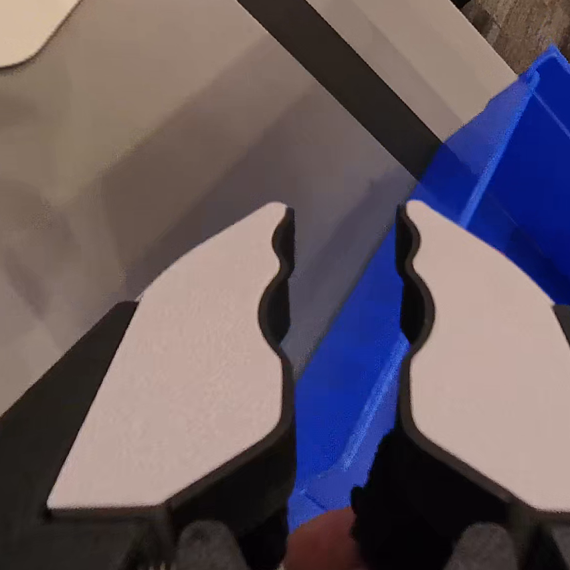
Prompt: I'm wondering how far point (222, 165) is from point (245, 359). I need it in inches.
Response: approx. 8.8in

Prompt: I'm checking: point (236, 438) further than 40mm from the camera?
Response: yes

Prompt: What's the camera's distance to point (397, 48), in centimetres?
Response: approx. 38.6cm

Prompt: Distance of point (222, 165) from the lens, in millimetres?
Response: approx. 292mm

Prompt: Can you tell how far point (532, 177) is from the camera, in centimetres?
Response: approx. 36.3cm

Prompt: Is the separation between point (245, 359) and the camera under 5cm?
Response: no

